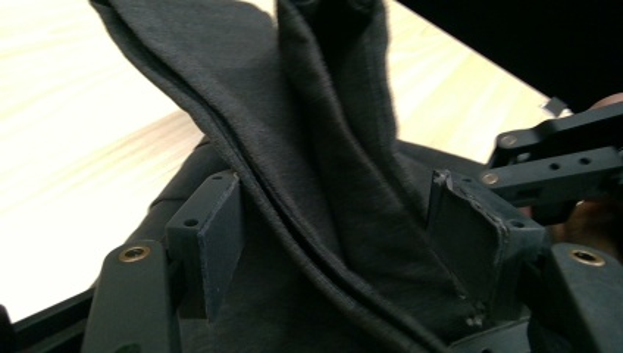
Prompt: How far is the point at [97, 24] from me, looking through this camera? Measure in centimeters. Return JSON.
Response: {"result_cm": 26.3}

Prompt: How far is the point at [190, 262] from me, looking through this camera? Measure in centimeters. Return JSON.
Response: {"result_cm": 7.0}

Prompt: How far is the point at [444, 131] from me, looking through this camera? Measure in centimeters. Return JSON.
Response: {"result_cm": 31.0}

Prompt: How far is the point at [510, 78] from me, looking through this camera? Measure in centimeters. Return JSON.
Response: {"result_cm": 42.9}

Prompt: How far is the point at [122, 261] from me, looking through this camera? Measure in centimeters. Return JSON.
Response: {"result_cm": 6.5}

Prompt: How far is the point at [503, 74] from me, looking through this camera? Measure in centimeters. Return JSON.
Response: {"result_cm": 43.0}

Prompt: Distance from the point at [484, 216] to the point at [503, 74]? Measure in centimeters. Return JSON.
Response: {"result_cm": 44.5}

